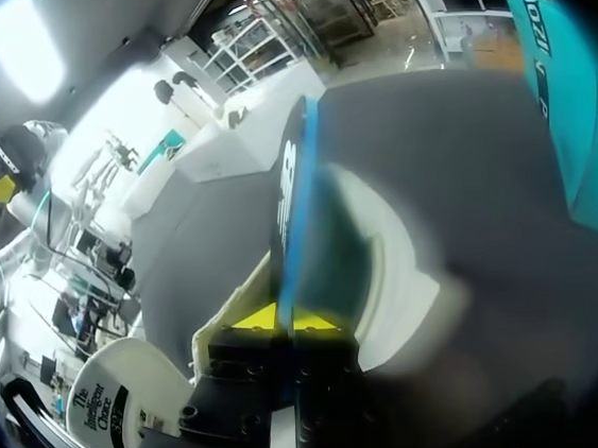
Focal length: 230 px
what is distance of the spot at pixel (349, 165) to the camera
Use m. Around 0.273 m
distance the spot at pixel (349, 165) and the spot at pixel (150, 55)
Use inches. Around 209.9 in
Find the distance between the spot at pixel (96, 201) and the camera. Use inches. Around 84.8 in
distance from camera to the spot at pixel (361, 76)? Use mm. Around 2285 mm
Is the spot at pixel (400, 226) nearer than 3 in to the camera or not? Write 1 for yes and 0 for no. 0
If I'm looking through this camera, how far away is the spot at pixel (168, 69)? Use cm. Around 326.4 cm
